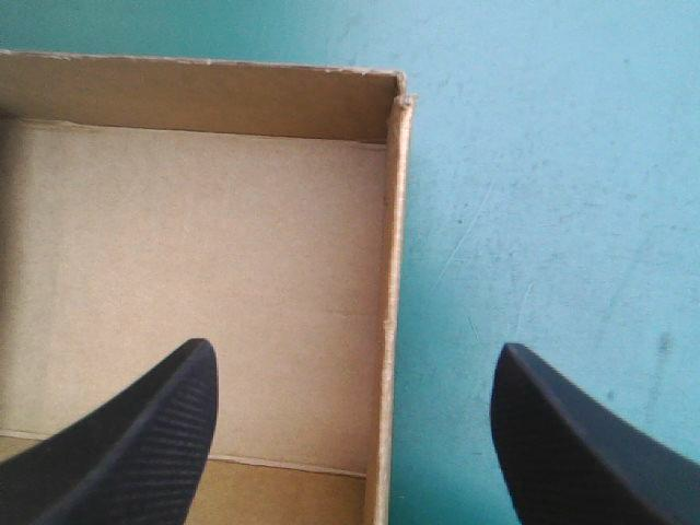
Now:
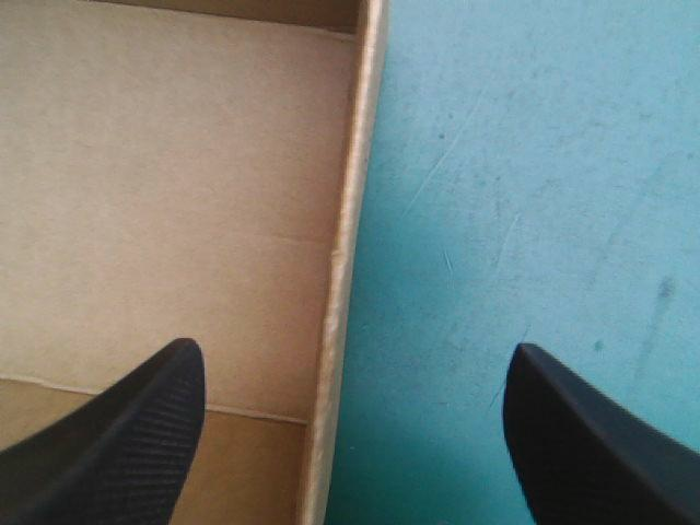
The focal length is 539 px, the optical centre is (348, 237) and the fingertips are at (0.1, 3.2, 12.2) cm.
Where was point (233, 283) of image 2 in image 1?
[292, 354]
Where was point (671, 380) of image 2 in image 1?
[677, 423]
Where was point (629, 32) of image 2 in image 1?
[611, 127]
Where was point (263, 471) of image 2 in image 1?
[329, 515]
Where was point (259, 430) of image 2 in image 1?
[321, 482]
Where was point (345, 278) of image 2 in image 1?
[394, 341]
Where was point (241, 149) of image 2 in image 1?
[294, 241]
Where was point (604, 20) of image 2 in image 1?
[589, 118]
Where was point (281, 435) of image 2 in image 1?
[340, 486]
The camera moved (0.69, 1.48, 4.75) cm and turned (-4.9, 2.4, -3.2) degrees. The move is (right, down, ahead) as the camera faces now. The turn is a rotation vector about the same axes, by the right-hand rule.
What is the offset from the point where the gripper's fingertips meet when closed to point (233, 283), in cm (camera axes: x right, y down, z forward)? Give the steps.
Match in image 1: (292, 354)
Lens distortion: small
With the camera's turn undone = (292, 354) rotated by (4.9, -2.4, 3.2) degrees = (265, 303)
Parallax in x = 265 - 233 = 32 px
Pixels from centre = 265 - 348 = -83 px
Depth = (focal length · move right - pixels from centre · move ahead) / parallax = (539 · 0.69 - (-83) · 4.75) / 32 = (371.91 - (-394.25)) / 32 = 766.16 / 32 = 23.9 cm
Right of the camera = (x - centre x) · depth / focal length = (233 - 348) · 23.9 / 539 = -5.1 cm
Down from the camera = (y - centre y) · depth / focal length = (283 - 237) · 23.9 / 539 = 2.0 cm
Offset = (right, down, depth) - fingertips = (-5.1, 2.0, 23.9) - (0.1, 3.2, 12.2) = (-5.2, -1.2, 11.7) cm
Would the fingertips close on that exact spot? no
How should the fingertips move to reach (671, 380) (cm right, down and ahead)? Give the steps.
Match in image 1: (677, 423)
Lens distortion: small
With the camera's turn undone = (677, 423) rotated by (4.9, -2.4, 3.2) degrees = (630, 386)
Parallax in x = 630 - 671 = -41 px
Pixels from centre = 630 - 348 = 282 px
Depth = (focal length · move right - pixels from centre · move ahead) / parallax = (539 · 0.69 - 282 · 4.75) / (-41) = (371.91 - 1339.5) / (-41) = -967.59 / (-41) = 23.6 cm
Right of the camera ≈ 14.0 cm
Down from the camera ≈ 6.2 cm
Offset = (right, down, depth) - fingertips = (14.0, 6.2, 23.6) - (0.1, 3.2, 12.2) = (13.9, 3.0, 11.4) cm
Would the fingertips close on that exact spot? no
